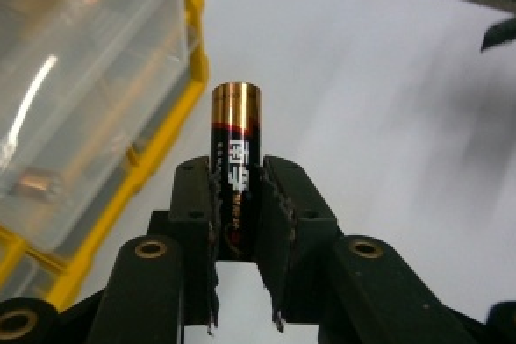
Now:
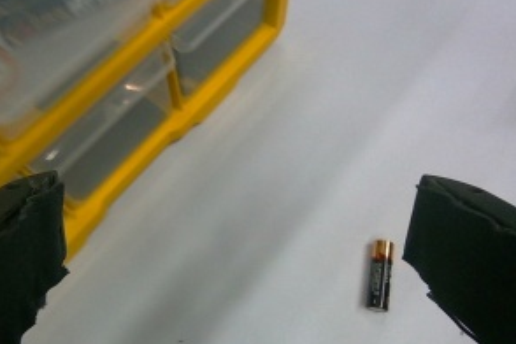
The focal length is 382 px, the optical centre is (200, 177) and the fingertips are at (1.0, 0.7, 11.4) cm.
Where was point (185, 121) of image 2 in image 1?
[144, 175]
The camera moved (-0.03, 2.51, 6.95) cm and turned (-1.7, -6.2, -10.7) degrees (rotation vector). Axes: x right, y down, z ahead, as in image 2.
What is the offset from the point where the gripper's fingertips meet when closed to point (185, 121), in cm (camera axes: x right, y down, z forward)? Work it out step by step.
Same point in image 1: (144, 175)
Lens distortion: small
With the camera's turn undone = (144, 175) rotated by (1.7, 6.2, 10.7) degrees = (188, 157)
Shift in y = 157 - 121 = 36 px
Pixels from centre = 157 - 177 = -20 px
Depth = (focal length · move down - pixels from centre · move ahead) / shift = (382 · 2.51 - (-20) · 6.95) / 36 = (958.82 - (-139)) / 36 = 1097.82 / 36 = 30.5 cm
Right of the camera = (x - centre x) · depth / focal length = (185 - 200) · 30.5 / 382 = -1.2 cm
Down from the camera = (y - centre y) · depth / focal length = (121 - 177) · 30.5 / 382 = -4.5 cm
From the fingertips = (right, down, depth) - fingertips = (-1.2, -4.5, 30.5) - (1.0, 0.7, 11.4) = (-2.2, -5.2, 19.1) cm
Would closing now pinch that exact spot? no
